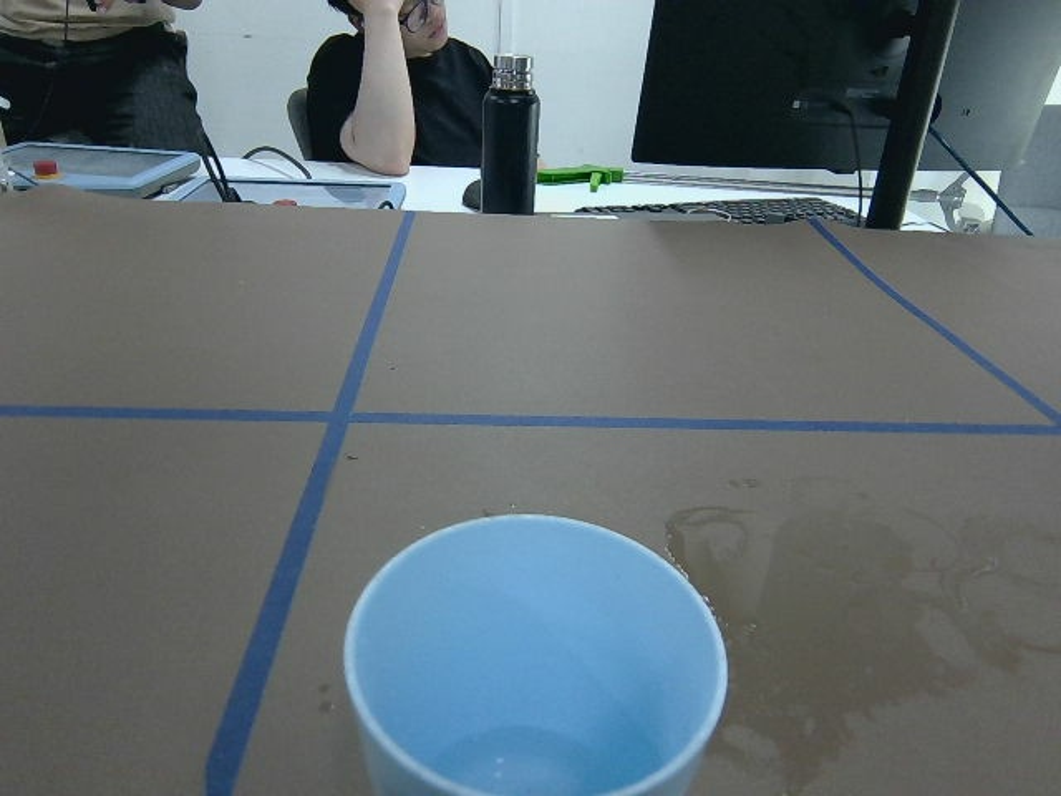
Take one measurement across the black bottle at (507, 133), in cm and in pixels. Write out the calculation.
Real size ~ 6.8 cm
Opposite edges: (484, 133), (538, 135)
Size in pixels = sqrt((538 - 484)**2 + (135 - 133)**2) = 54 px
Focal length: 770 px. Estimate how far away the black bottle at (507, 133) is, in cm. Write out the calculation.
Depth = focal length * real size / size in pixels = 770 * 6.8 / 54 = 97.0 cm
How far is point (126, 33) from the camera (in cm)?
153.8
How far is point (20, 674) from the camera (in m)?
0.242
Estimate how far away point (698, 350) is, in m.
0.492
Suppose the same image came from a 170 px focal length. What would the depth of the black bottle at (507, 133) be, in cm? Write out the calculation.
Depth = focal length * real size / size in pixels = 170 * 6.8 / 54 = 21.4 cm
